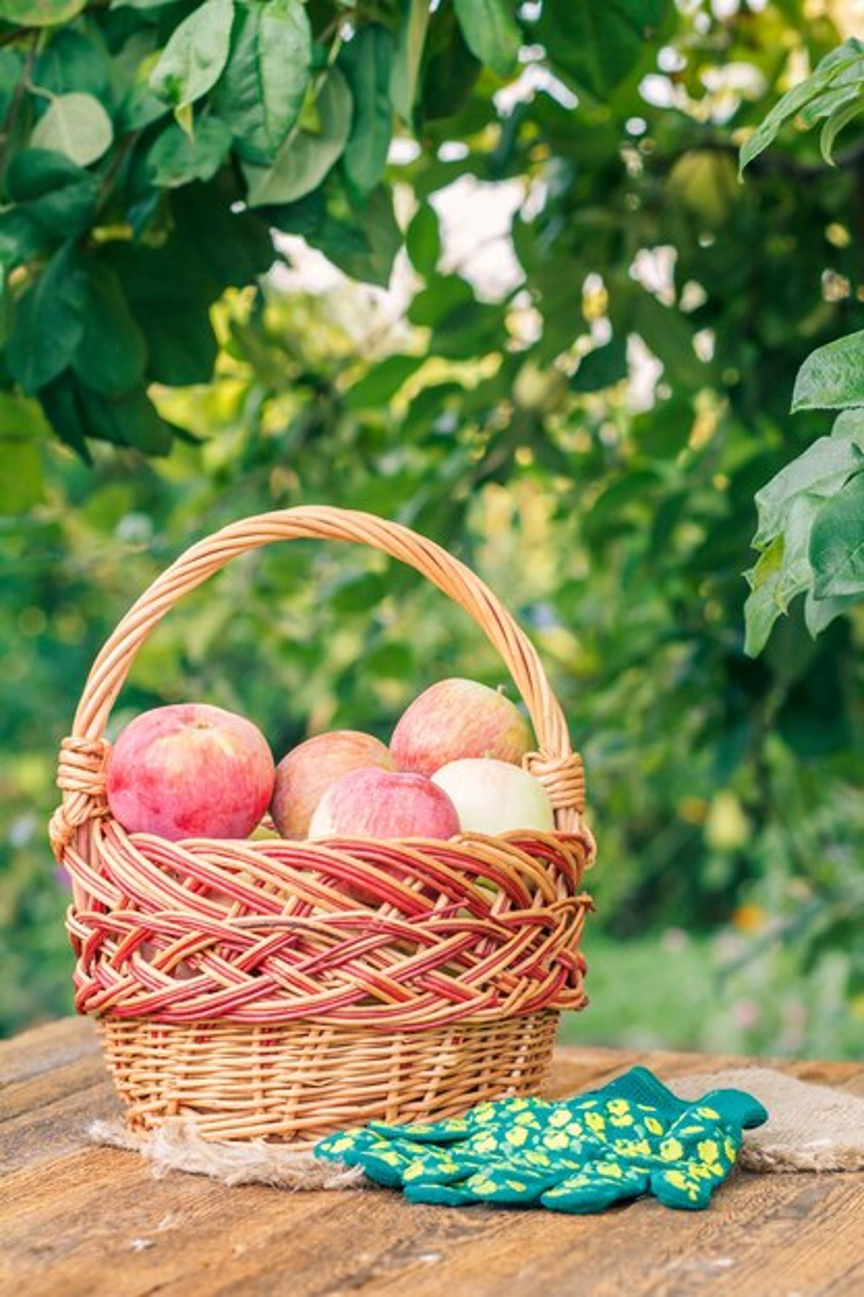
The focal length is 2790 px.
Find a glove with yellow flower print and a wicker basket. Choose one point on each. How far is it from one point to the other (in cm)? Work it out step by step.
Glove with yellow flower print: at (560, 1150), depth ≈ 131.8 cm
Wicker basket: at (293, 935), depth ≈ 132.1 cm
Offset across the image ≈ 16.2 cm
Depth offset = 132.1 − 131.8 = 0.3 cm
Straight-line distance = √(offset across the image² + depth offset²) = √(16.2² + 0.3²) = 16.2 cm
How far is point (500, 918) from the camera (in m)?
1.35
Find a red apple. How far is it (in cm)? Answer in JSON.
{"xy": [189, 773], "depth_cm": 137.3}
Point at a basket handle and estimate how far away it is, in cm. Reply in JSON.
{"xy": [313, 527], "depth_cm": 142.0}
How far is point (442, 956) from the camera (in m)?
1.34
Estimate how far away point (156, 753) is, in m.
1.38
